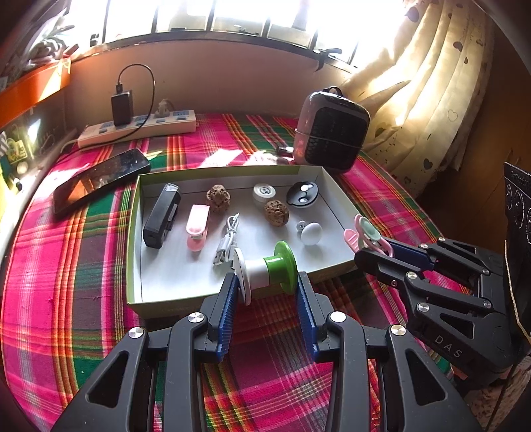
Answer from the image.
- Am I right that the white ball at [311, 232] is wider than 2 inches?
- no
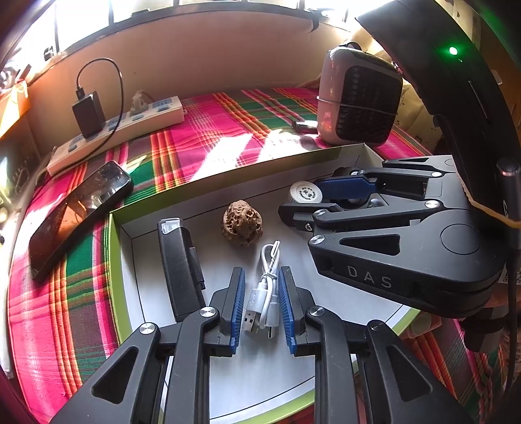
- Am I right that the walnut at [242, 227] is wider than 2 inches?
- no
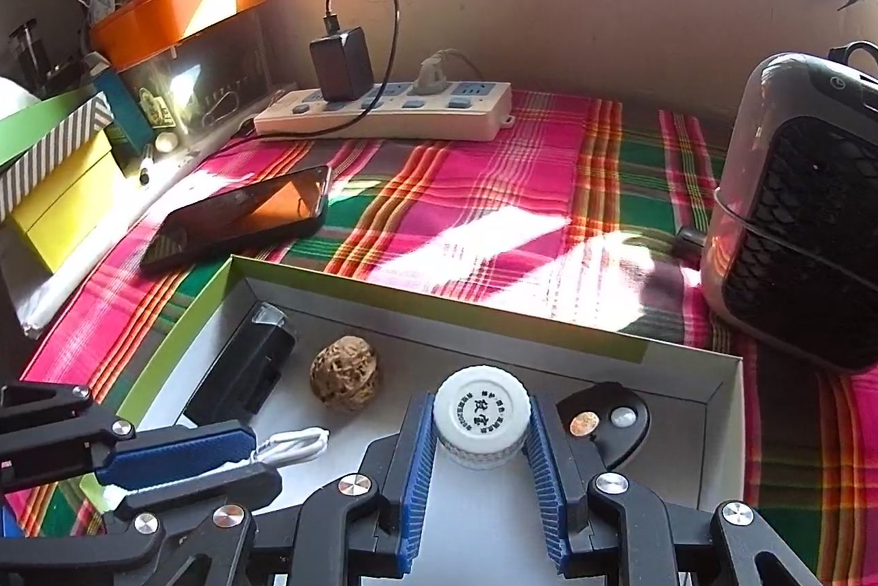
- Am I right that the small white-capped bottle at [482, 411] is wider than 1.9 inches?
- no
